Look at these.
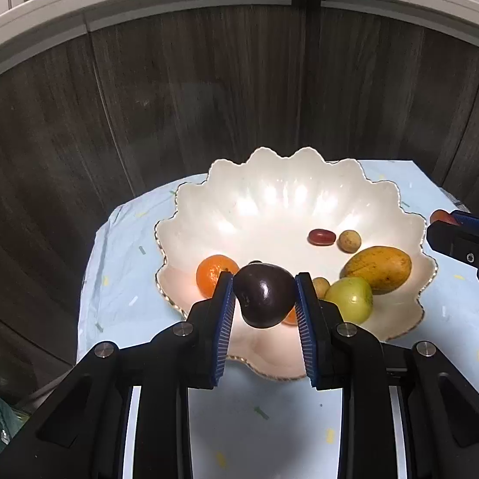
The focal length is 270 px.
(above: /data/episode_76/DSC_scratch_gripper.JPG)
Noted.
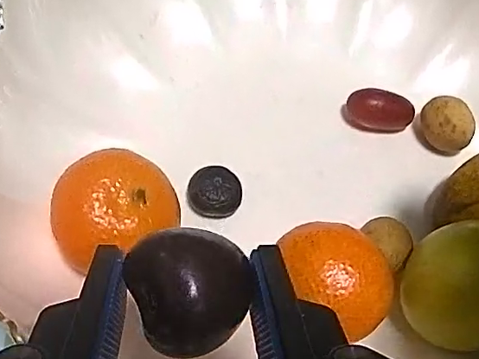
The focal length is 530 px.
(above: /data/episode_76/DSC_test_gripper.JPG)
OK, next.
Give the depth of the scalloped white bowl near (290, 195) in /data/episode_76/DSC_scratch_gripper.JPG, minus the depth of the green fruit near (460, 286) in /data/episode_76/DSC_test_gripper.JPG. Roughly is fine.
20 cm
